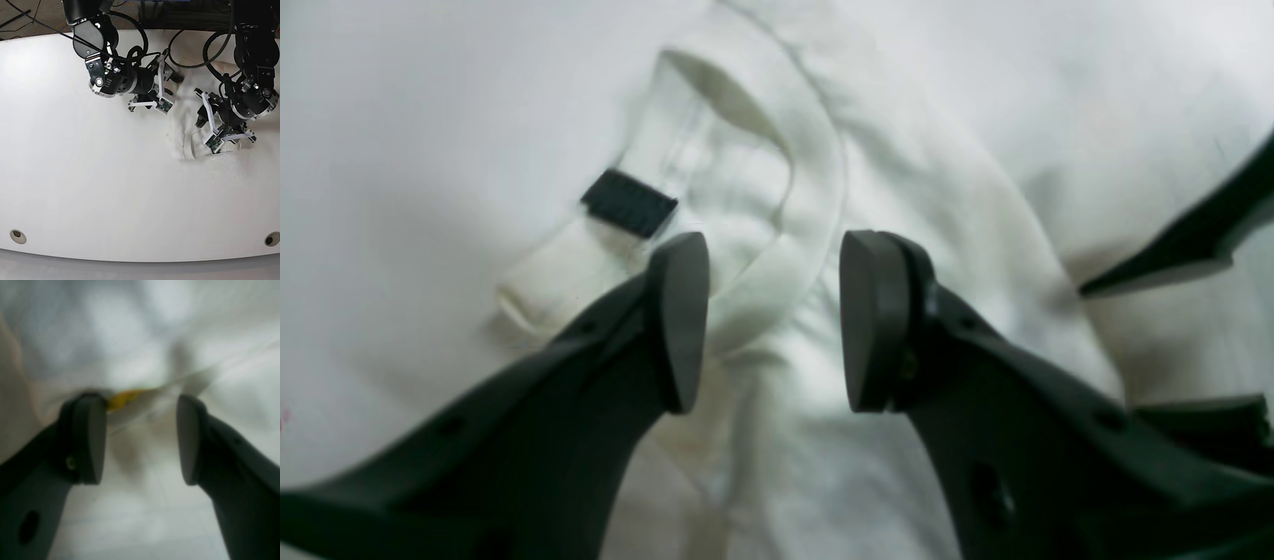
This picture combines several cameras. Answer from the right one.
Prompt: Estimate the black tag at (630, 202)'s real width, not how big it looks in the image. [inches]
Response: Around 1.0 inches across.

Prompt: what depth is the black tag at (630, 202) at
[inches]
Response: Somewhere near 8.4 inches.

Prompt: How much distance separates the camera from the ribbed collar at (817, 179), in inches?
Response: Maybe 7.8 inches.

